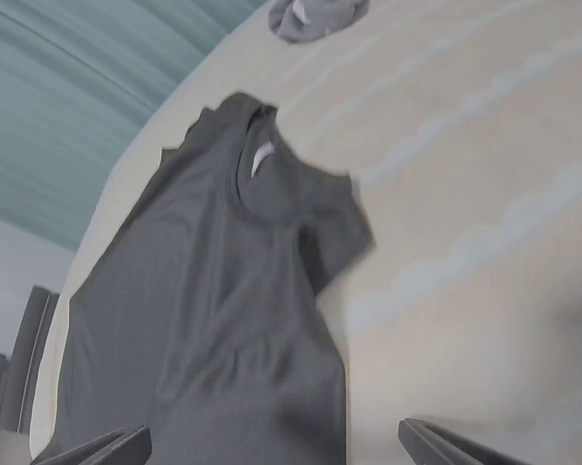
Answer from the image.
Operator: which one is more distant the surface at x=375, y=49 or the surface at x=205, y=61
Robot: surface at x=205, y=61
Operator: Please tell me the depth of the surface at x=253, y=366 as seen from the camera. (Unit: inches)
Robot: 5.2
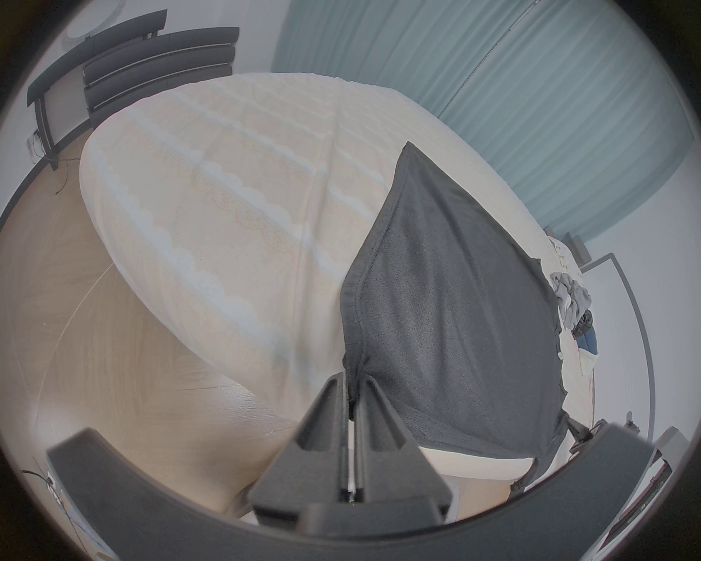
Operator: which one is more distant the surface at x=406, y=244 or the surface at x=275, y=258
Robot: surface at x=406, y=244
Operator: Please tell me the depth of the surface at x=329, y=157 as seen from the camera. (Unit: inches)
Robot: 8.0
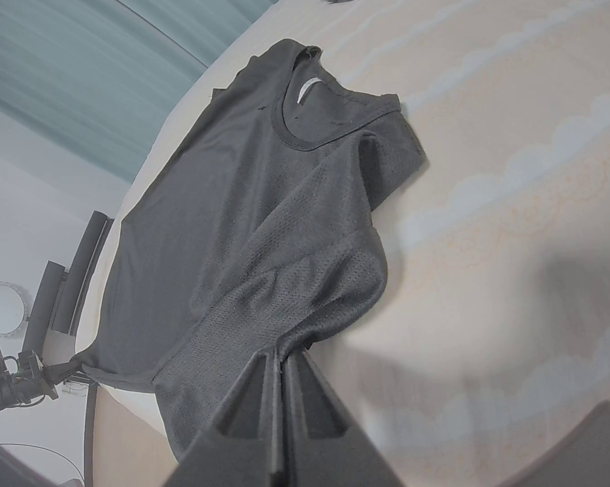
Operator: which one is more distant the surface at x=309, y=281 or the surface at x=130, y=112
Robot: surface at x=130, y=112
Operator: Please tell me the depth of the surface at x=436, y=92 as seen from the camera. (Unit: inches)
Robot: 4.5
